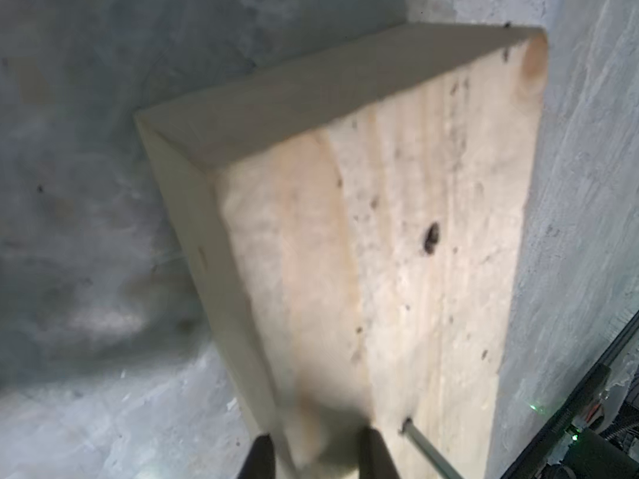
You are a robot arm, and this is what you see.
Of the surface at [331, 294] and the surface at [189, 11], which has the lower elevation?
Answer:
It's the surface at [189, 11].
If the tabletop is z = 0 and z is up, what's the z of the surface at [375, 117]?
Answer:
It's 2.7 centimetres up.
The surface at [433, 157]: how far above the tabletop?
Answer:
Its height is 2.8 centimetres.
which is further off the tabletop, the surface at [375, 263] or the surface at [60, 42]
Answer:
It's the surface at [375, 263].
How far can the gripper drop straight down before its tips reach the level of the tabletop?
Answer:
The drop is 2.1 centimetres.
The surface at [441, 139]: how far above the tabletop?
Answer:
Its height is 2.8 centimetres.
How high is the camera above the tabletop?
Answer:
It's 7.0 centimetres up.
